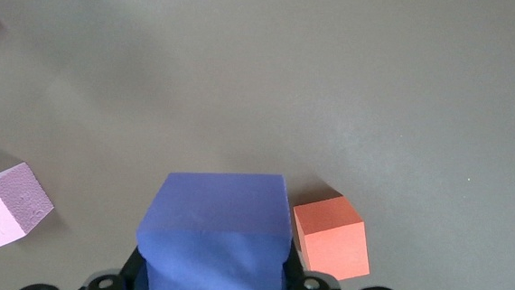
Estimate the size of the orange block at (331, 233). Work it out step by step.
True size ≈ 8.2 cm
Edges: (325, 200), (341, 279)
Size in the image = √((341 - 325)² + (279 - 200)²) = 81 px
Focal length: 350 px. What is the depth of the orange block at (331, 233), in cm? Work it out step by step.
Depth = focal length × true size / size in the image = 350 × 8.2 / 81 = 35.4 cm
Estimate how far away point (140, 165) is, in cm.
38.1
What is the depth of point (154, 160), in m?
0.38
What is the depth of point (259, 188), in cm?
16.2
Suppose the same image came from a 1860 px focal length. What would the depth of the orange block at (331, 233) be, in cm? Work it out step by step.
Depth = focal length × true size / size in the image = 1860 × 8.2 / 81 = 188.3 cm
